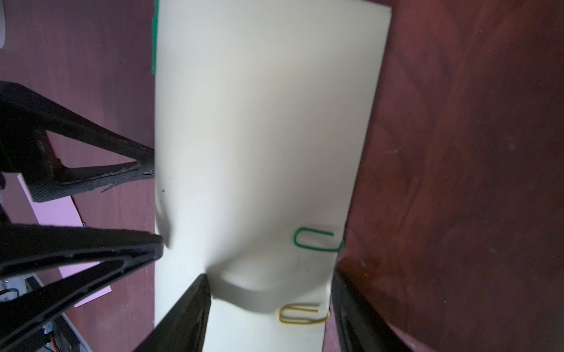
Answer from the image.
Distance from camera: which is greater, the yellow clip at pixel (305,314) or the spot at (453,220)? The yellow clip at pixel (305,314)
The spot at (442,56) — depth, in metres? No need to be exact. 0.07 m
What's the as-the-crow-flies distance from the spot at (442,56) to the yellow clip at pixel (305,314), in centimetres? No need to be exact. 12 cm
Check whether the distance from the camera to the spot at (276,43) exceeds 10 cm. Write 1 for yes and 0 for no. 0
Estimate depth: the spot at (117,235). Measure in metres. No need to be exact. 0.08 m
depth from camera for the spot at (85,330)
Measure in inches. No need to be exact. 11 in
